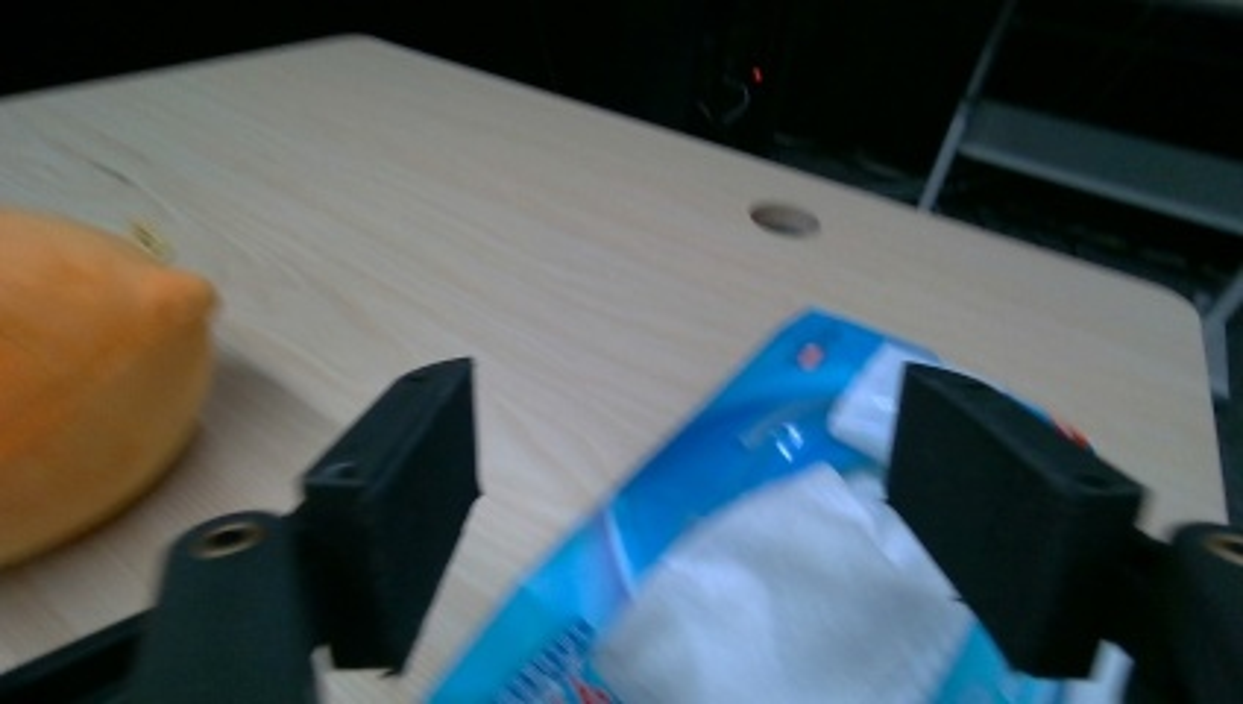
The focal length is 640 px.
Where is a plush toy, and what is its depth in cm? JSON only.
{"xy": [107, 315], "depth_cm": 18.7}
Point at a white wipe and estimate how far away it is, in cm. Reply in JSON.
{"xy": [795, 608], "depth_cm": 14.5}
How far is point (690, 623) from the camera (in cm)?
14.3
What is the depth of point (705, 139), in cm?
182.9
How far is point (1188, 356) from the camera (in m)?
0.352
